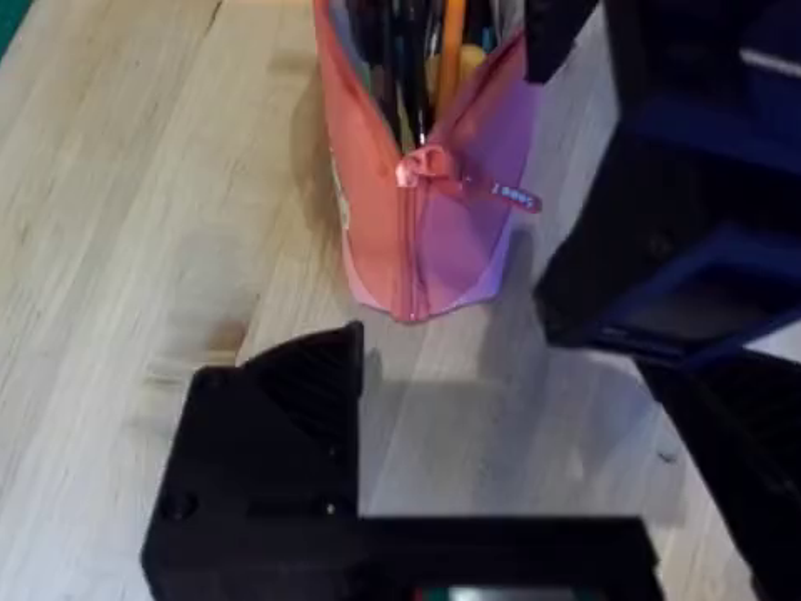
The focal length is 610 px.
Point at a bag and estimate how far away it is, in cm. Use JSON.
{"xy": [429, 201], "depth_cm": 24.3}
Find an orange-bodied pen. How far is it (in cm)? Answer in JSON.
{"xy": [448, 57], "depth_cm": 30.6}
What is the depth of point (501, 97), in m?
0.255
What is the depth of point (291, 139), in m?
0.349
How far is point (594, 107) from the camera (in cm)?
33.9
